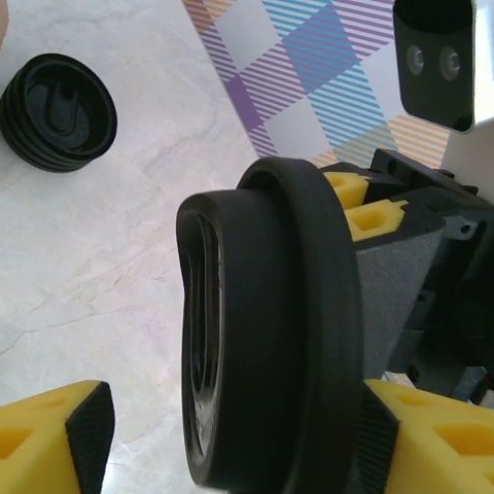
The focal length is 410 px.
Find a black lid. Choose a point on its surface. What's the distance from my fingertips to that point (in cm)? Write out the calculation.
Where the fingertips would meet: pixel (231, 401), depth ≈ 9.3 cm
Black lid: pixel (56, 108), depth ≈ 34.2 cm
Forward = object depth - fingertip depth = 34.2 - 9.3 = 24.9 cm
Right of the fingertips ≈ -14.7 cm
Down from the fingertips ≈ -15.4 cm
Straight-line distance = √(forward² + right² + down²) = √(24.9² + (-14.7)² + (-15.4)²) = 32.8 cm
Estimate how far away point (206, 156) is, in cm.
52.4
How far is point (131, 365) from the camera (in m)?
0.377
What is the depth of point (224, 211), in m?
0.078
